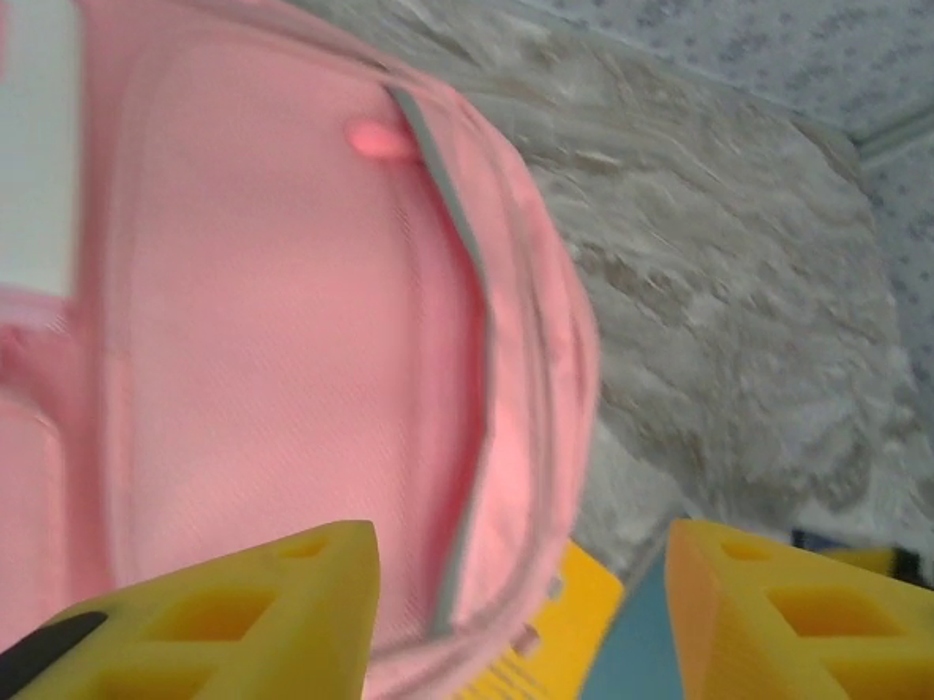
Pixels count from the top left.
<question>Is the teal book at pixel 632,661 the wrong answer to 'which is more to the left in this image, the teal book at pixel 632,661 or the grey zipper at pixel 444,185?'
Answer in JSON.</question>
<answer>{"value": "yes"}</answer>
<question>Sliding the grey zipper at pixel 444,185 straight sideways in the image until it meets the teal book at pixel 632,661, which direction would it travel: right or left? Answer in JSON.</question>
<answer>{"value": "right"}</answer>
